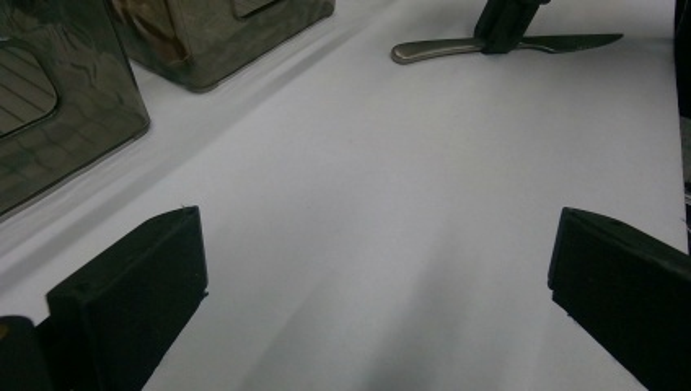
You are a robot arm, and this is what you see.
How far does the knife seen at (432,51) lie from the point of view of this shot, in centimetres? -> 26.2
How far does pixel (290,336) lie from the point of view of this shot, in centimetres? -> 12.9
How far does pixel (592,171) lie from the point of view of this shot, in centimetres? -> 20.2
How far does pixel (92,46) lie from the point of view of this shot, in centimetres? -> 14.3
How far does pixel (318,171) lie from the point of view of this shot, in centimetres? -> 18.0
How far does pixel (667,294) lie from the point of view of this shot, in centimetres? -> 6.0
